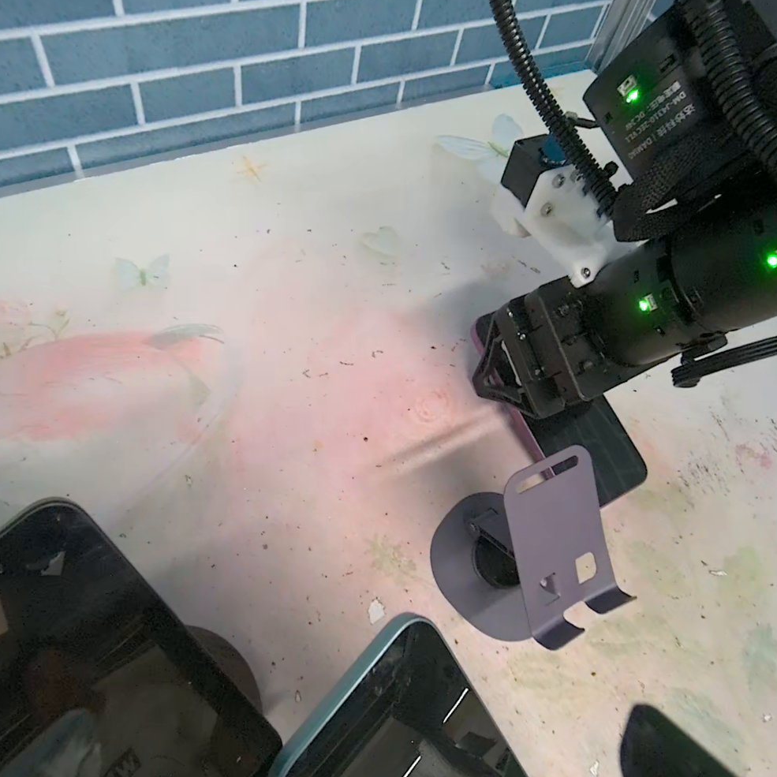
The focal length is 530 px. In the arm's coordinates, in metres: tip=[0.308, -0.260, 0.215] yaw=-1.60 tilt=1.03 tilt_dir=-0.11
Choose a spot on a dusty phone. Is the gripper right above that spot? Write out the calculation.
Dusty phone: at (399, 772)
Going straight down, the gripper lands at: (314, 752)
Gap right in the picture ≈ 0.029 m
Gap up in the picture ≈ -0.004 m
Picture right, in the arm's axes = (cos(yaw), sin(yaw)) = (cos(-1.60), sin(-1.60)) = (-0.029, -1.000)
Picture up, in the arm's axes = (-sin(yaw), cos(yaw)) = (1.000, -0.029)
Move = gap right × picture right + gap up × picture up = 0.029 × (-0.029, -1.000) + (-0.004) × (1.000, -0.029) = (-0.005, -0.029) m
Target = tip + move = (0.308, -0.260) + (-0.005, -0.029) = (0.303, -0.289) m
Distance to move = √((-0.005)² + (-0.029)²) = 0.029 m
Lined up (within 0.02 m)? 0.029 ≥ 0.02, so no
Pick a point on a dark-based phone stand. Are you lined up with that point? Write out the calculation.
Dark-based phone stand: at (520, 559)
Going straight down, the gripper lands at: (314, 752)
Gap right in the picture ≈ 0.104 m
Gap up in the picture ≈ 0.079 m
Picture right, in the arm's axes = (cos(yaw), sin(yaw)) = (cos(-1.60), sin(-1.60)) = (-0.029, -1.000)
Picture up, in the arm's axes = (-sin(yaw), cos(yaw)) = (1.000, -0.029)
Move = gap right × picture right + gap up × picture up = 0.104 × (-0.029, -1.000) + 0.079 × (1.000, -0.029) = (0.076, -0.106) m
Target = tip + move = (0.308, -0.260) + (0.076, -0.106) = (0.384, -0.366) m
Distance to move = √(0.076² + (-0.106)²) = 0.130 m
Lined up (within 0.02 m)? 0.130 ≥ 0.02, so no
